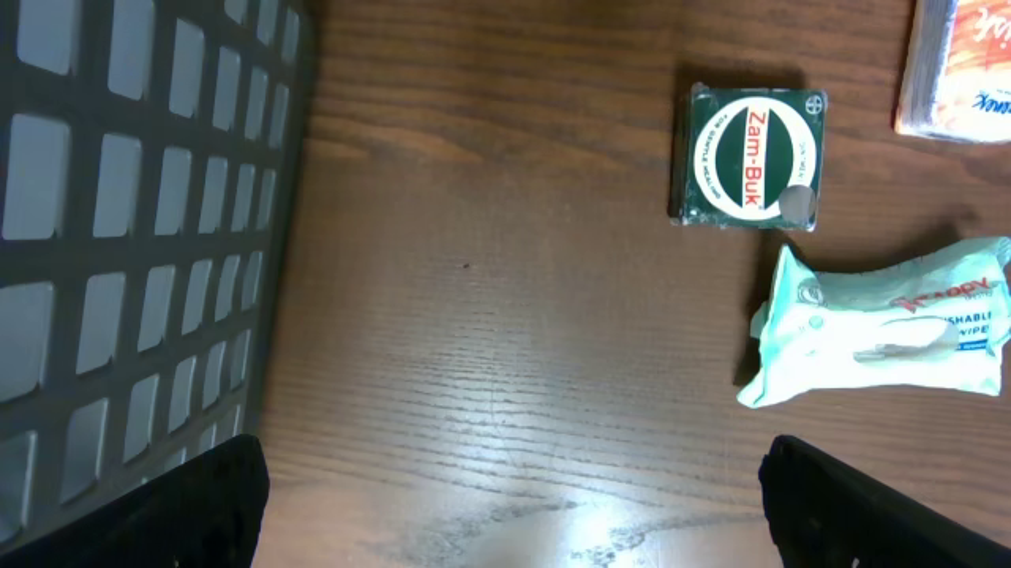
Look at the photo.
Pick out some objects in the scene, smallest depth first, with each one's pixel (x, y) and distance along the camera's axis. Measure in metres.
1. gray plastic basket: [149, 149], 0.144 m
2. white wet wipe packet: [942, 319], 0.223 m
3. green Zam-Buk box: [744, 158], 0.232 m

